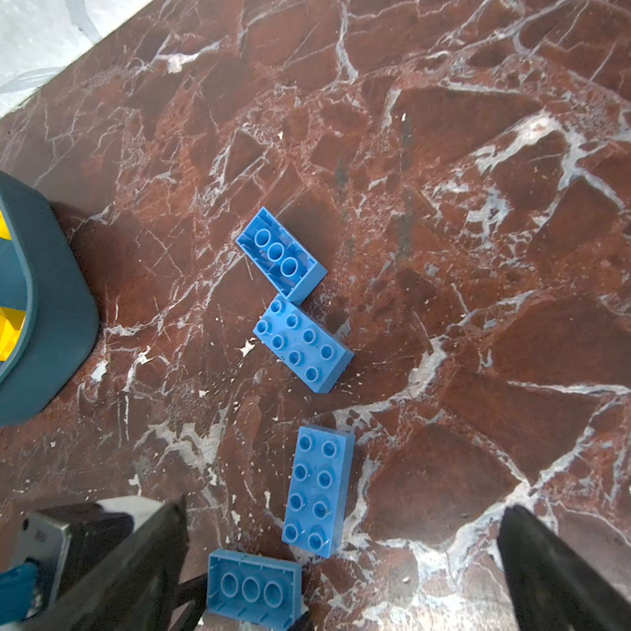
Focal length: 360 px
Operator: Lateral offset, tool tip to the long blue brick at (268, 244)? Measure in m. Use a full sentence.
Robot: Relative to the jaws, the side-to-side position of the long blue brick at (268, 244) is 0.046 m left.
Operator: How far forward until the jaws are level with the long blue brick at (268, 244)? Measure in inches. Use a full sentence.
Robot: Projected onto the approach axis, the distance from the fingertips to the long blue brick at (268, 244) comes to 7.3 in.
